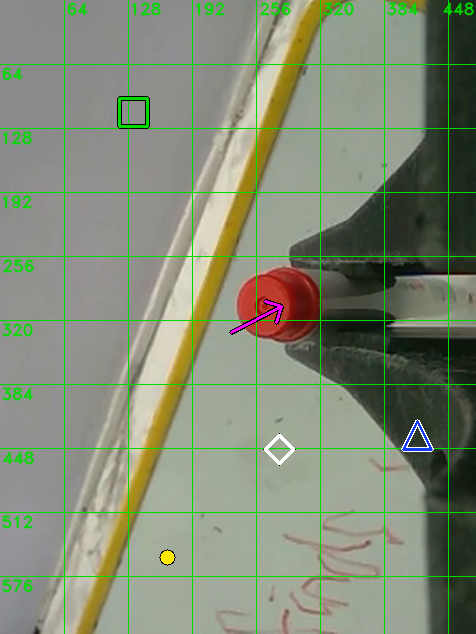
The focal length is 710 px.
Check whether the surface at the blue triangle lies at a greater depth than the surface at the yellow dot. No.
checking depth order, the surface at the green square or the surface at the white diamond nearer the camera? The surface at the white diamond.
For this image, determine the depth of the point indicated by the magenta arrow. 3.9 inches.
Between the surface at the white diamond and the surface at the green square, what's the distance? 17.8 inches.
